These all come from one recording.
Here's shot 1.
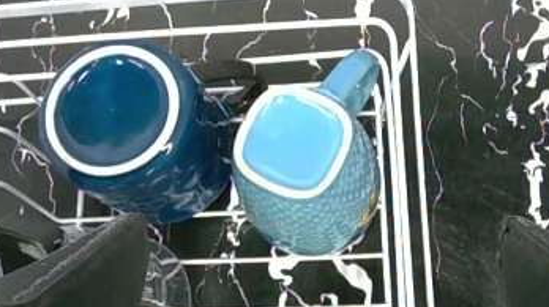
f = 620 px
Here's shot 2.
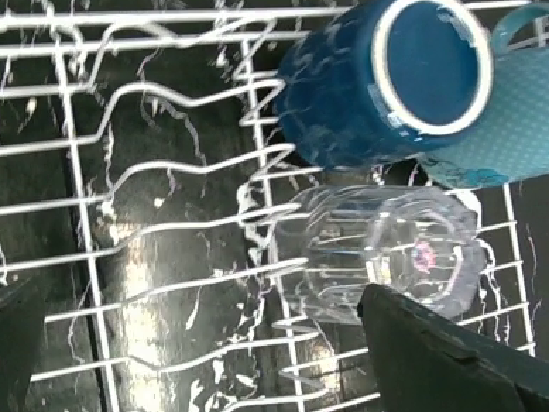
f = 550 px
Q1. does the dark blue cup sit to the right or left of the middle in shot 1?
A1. Left.

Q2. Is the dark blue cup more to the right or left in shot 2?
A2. Right.

